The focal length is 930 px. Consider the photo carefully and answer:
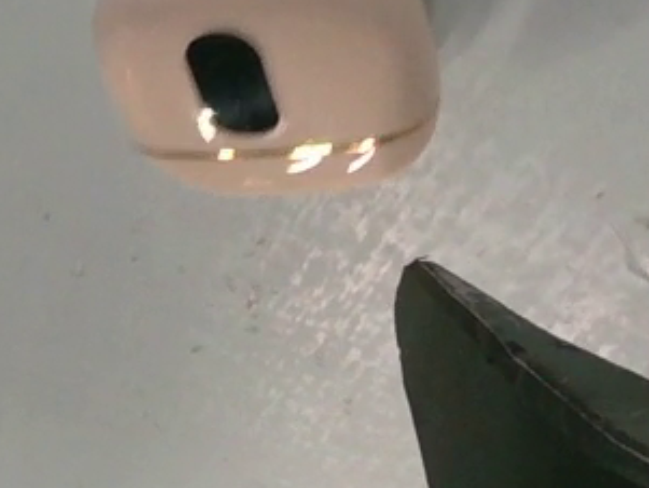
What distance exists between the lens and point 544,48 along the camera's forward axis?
15.0cm

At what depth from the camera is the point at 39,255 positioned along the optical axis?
21.9 cm

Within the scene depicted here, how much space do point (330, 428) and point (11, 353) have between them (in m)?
0.09

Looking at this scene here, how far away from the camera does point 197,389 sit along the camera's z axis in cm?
25.1

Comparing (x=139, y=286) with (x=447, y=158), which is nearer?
(x=447, y=158)

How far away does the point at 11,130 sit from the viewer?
0.19 m

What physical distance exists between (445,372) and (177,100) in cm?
5.6

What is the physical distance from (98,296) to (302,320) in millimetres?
52

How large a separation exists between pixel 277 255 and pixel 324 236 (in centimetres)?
1.3

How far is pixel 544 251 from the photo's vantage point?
0.18 meters

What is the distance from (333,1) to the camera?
0.13m

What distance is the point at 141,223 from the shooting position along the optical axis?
20.3 centimetres

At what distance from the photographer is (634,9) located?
14.3 centimetres

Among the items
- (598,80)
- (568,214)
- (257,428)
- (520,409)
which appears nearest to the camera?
(520,409)

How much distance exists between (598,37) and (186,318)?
0.12 m

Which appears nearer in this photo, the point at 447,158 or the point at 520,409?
the point at 520,409

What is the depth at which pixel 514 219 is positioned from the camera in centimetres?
18.1

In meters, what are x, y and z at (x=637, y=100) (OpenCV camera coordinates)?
(0.049, -0.023, 0.155)

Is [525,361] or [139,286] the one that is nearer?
[525,361]

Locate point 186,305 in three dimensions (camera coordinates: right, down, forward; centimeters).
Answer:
(-3.4, 1.5, 22.2)

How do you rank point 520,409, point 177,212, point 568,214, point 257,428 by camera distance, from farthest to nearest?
point 257,428 > point 177,212 > point 568,214 > point 520,409

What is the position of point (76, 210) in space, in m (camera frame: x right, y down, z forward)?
(-0.056, -0.007, 0.204)

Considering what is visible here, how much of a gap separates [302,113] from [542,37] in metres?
0.04
